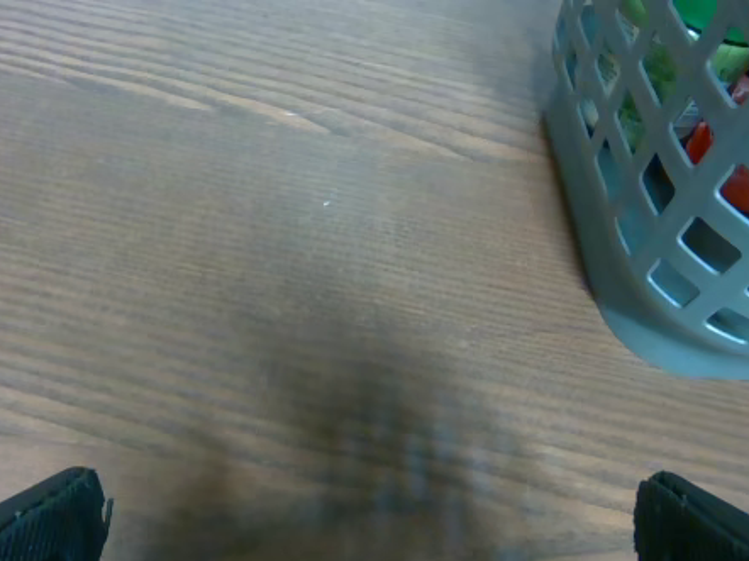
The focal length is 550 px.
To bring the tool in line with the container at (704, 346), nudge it right.
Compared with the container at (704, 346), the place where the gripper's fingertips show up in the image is lower.
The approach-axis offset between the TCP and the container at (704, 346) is 11.4cm.
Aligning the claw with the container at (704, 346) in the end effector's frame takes 13.1cm to the right and 3.6cm down.
